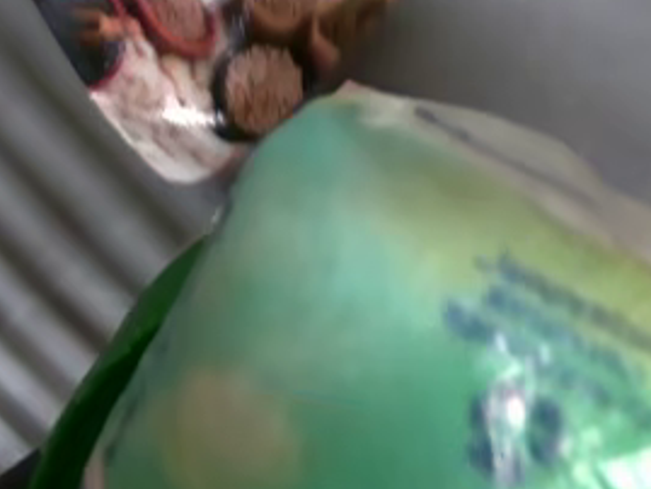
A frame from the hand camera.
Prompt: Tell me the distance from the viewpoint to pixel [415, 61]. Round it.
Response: ~15 cm.

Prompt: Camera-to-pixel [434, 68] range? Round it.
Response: ~15 cm.

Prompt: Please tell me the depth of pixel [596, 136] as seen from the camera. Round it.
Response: ~15 cm.

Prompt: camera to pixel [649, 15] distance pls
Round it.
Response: ~14 cm.

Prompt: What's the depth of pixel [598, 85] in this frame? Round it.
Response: ~15 cm.

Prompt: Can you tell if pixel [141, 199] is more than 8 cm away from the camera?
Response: Yep.

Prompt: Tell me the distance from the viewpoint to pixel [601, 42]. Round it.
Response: ~14 cm.

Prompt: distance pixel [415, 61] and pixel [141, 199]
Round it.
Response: ~6 cm.

